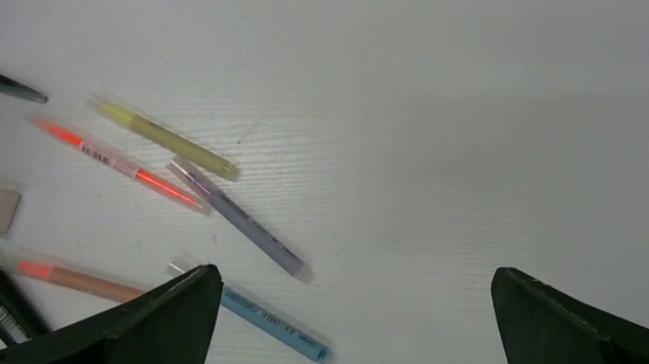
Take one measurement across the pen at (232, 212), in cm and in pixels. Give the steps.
Real span ≈ 12.2 cm
Edges: (172, 160), (307, 277)
Span in pixels = √((307 − 172)² + (277 − 160)²) = 179 px
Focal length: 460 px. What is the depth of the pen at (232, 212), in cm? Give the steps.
Depth = focal length × real span / span in pixels = 460 × 12.2 / 179 = 31.4 cm
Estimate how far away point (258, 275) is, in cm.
29.9
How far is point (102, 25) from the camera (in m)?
0.340
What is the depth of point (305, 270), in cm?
29.7
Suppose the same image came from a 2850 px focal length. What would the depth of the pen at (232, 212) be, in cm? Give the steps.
Depth = focal length × real span / span in pixels = 2850 × 12.2 / 179 = 194.2 cm
